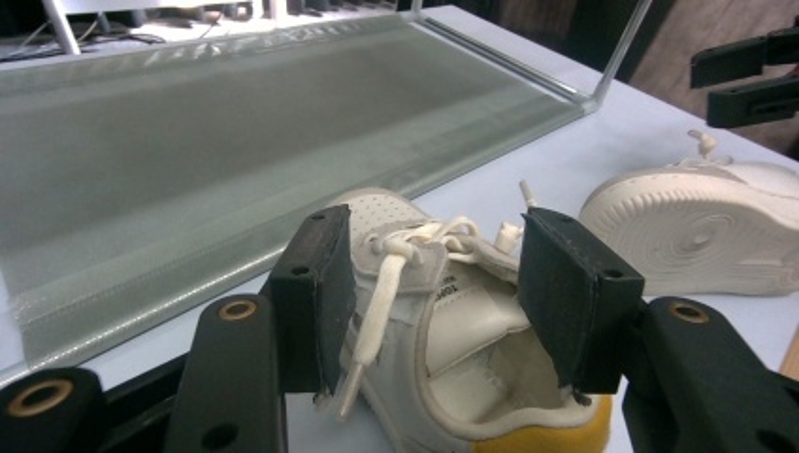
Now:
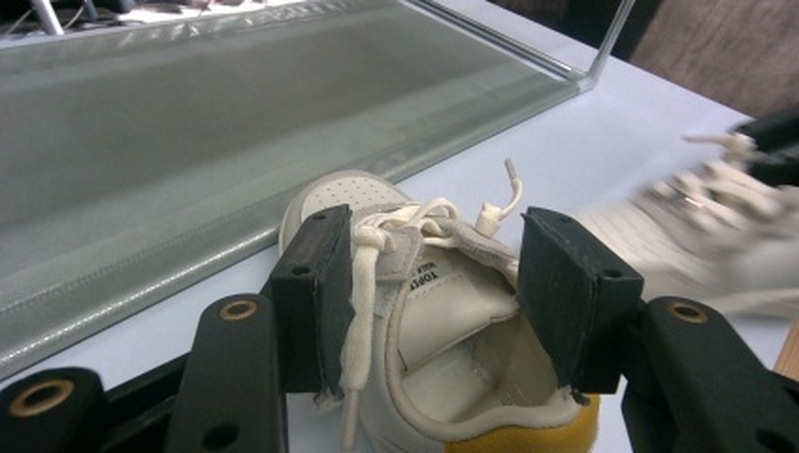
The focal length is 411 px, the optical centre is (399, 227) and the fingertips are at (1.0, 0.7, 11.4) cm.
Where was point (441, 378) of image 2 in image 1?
[459, 385]
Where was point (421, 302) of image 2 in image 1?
[443, 313]
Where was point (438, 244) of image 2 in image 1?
[459, 259]
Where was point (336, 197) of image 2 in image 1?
[358, 213]
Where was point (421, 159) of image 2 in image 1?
[434, 177]
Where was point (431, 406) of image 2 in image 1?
[455, 409]
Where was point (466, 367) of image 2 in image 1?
[481, 375]
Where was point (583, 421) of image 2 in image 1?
[597, 423]
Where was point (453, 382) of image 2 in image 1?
[470, 389]
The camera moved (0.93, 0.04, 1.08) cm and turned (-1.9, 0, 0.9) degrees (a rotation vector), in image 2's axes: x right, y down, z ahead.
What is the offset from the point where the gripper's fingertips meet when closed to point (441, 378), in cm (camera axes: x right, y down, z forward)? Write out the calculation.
Match in image 1: (459, 385)
Lens distortion: small
Corrected for the turn = (459, 385) rotated by (1.9, 0, -0.9) degrees = (461, 369)
Shift in x = 461 − 441 = 20 px
Pixels from centre = 461 − 399 = 62 px
Depth = (focal length × move right − pixels from centre × move ahead) / shift = (411 × 0.93 − 62 × 1.08) / 20 = (382.23 − 66.96) / 20 = 315.27 / 20 = 15.8 cm
Right of the camera = (x − centre x) × depth / focal length = (441 − 399) × 15.8 / 411 = 1.6 cm
Down from the camera = (y − centre y) × depth / focal length = (378 − 227) × 15.8 / 411 = 5.8 cm
Offset = (right, down, depth) − fingertips = (1.6, 5.8, 15.8) − (1.0, 0.7, 11.4) = (0.6, 5.1, 4.4) cm
Would the fingertips close on that exact spot? no
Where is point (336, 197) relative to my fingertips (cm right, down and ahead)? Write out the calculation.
Match in image 1: (358, 213)
Lens distortion: small
Corrected for the turn = (358, 213) rotated by (1.9, 0, -0.9) degrees = (358, 200)
Shift in x = 358 − 336 = 22 px
Pixels from centre = 358 − 399 = -41 px
Depth = (focal length × move right − pixels from centre × move ahead) / shift = (411 × 0.93 − (-41) × 1.08) / 22 = (382.23 − (-44.28)) / 22 = 426.51 / 22 = 19.4 cm
Right of the camera = (x − centre x) × depth / focal length = (336 − 399) × 19.4 / 411 = -3.0 cm
Down from the camera = (y − centre y) × depth / focal length = (197 − 227) × 19.4 / 411 = -1.4 cm
Offset = (right, down, depth) − fingertips = (-3.0, -1.4, 19.4) − (1.0, 0.7, 11.4) = (-4.0, -2.1, 8.0) cm
Would the fingertips close on that exact spot? no
